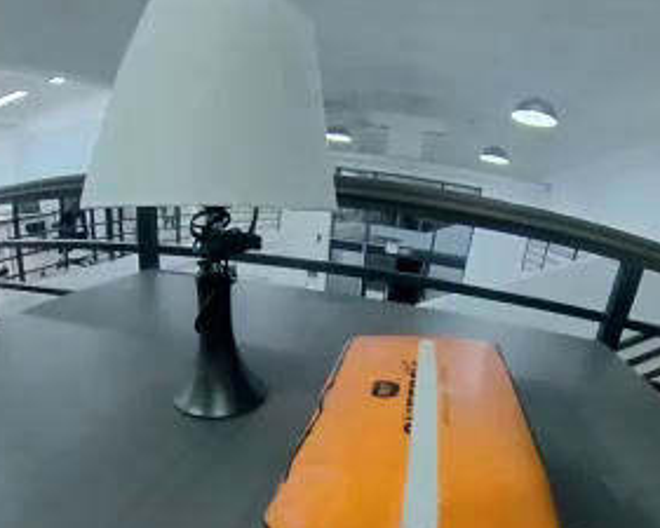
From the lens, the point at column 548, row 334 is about 69.4 cm away.
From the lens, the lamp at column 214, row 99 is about 23.6 cm away.
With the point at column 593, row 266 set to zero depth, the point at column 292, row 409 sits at -150.3 cm.
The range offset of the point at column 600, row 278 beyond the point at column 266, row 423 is 147.9 cm.
